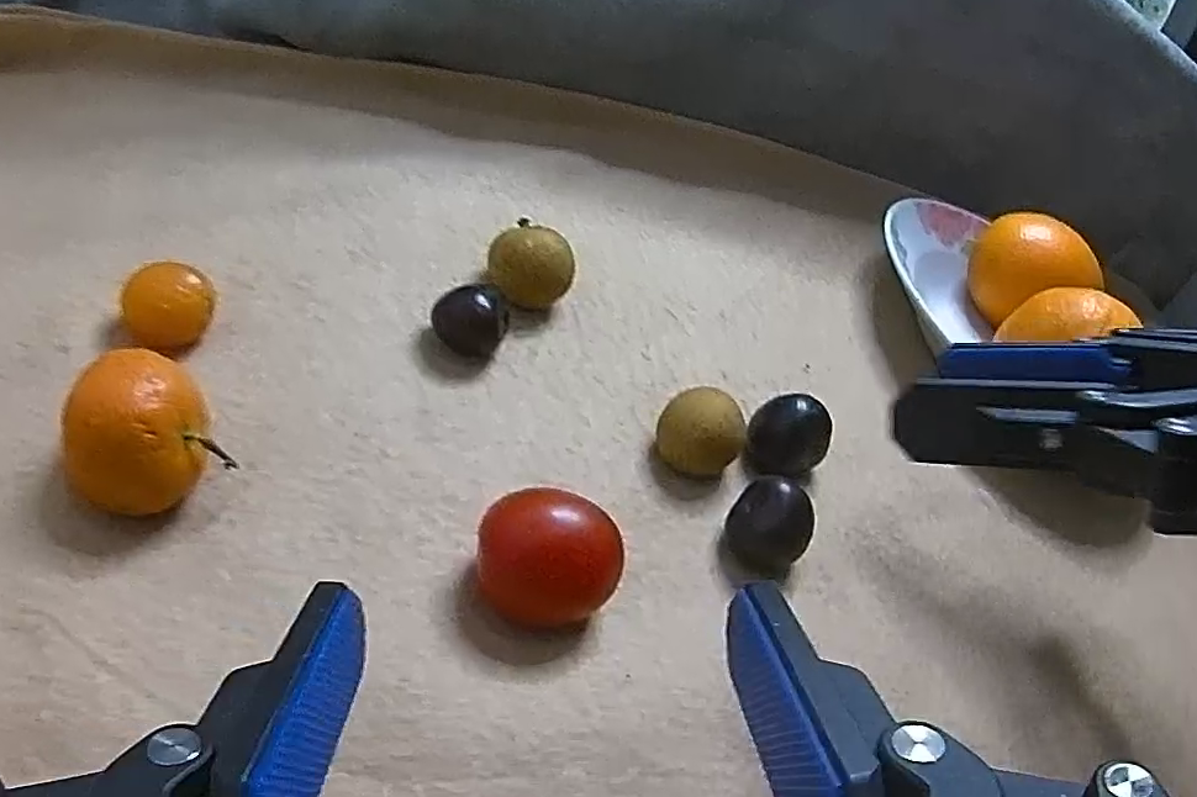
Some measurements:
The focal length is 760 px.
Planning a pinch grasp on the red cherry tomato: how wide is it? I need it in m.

0.032 meters, roughly.

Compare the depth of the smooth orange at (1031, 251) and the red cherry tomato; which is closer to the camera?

Pretty sure it's the red cherry tomato.

